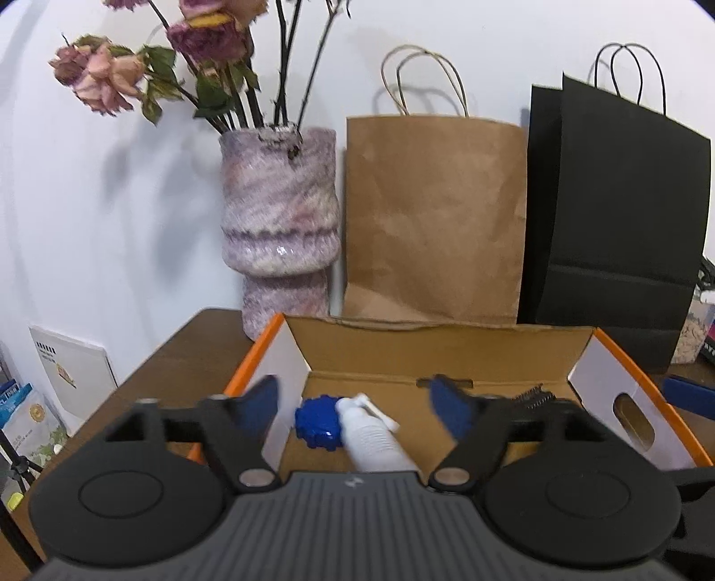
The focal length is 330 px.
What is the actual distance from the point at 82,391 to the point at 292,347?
822 millimetres

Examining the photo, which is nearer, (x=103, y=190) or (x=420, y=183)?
(x=420, y=183)

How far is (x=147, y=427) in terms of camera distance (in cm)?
7.4

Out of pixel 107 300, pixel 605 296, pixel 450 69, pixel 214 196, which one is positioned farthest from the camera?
pixel 107 300

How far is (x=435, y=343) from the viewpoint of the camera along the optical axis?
30.4cm

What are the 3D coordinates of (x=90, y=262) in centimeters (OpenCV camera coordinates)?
(-53.0, -7.2, 50.8)

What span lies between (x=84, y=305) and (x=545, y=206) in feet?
2.768

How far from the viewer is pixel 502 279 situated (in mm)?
340

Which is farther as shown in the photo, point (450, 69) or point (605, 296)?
point (450, 69)

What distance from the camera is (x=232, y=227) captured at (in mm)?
311

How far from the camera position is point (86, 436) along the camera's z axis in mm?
210

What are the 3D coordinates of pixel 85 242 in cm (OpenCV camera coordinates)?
(-53.8, -10.9, 49.3)

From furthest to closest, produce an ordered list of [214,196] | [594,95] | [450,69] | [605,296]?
[214,196] → [450,69] → [605,296] → [594,95]

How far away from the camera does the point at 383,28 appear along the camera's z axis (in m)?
0.310

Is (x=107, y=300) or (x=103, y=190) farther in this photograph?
(x=107, y=300)

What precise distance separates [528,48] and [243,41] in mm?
341

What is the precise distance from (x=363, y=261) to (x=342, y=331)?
10.8 centimetres

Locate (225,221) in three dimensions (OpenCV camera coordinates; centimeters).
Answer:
(-13.4, -7.8, 31.9)

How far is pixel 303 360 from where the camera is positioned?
12.33 inches

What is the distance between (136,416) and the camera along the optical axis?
77 mm

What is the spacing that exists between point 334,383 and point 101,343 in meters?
0.625

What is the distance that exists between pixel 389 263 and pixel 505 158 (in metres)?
0.175

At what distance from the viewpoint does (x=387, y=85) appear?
33.9cm
